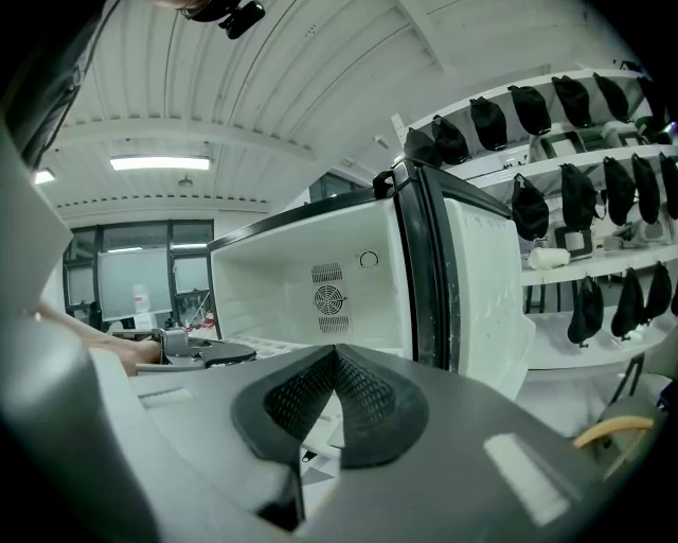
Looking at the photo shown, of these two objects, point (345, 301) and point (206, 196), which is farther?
point (206, 196)

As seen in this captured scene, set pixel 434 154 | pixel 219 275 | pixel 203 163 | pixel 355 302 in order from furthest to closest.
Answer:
pixel 203 163 > pixel 434 154 > pixel 355 302 > pixel 219 275

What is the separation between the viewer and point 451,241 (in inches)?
5.75

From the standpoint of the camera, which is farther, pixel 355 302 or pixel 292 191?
pixel 292 191

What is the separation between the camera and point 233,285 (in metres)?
0.381

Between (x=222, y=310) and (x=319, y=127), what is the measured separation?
99.11 inches

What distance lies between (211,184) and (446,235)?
3742mm

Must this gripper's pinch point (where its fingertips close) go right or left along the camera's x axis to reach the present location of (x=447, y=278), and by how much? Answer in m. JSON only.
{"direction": "right", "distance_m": 0.117}

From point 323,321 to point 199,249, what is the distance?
3982 mm

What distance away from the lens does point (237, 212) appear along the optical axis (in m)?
3.386

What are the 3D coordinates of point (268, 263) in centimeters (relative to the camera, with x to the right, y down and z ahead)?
(-21.4, -1.2, 47.5)

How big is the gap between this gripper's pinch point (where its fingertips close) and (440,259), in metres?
0.132

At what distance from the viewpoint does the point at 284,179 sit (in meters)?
2.894

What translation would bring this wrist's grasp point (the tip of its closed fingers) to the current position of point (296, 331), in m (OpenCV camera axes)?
(-0.135, 0.168, 0.416)

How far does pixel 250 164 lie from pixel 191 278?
268.0cm

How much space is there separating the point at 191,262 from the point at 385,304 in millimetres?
4133

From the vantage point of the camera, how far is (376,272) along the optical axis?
1.401ft

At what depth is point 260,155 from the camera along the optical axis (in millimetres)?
2098

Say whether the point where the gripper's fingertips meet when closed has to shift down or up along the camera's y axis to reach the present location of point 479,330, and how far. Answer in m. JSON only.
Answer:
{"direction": "down", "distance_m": 0.039}

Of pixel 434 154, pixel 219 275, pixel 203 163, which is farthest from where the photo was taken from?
pixel 203 163

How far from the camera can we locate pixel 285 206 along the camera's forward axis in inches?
144.16

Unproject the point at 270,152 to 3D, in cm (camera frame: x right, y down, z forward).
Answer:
(-94.0, -162.9, 187.8)

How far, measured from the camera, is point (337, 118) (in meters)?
1.653

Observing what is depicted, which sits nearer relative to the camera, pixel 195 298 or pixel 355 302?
pixel 355 302

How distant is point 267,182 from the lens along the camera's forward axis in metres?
2.895

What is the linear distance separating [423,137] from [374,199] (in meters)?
0.832

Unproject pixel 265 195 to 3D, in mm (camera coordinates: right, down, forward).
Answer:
(-1686, -1685, 3387)
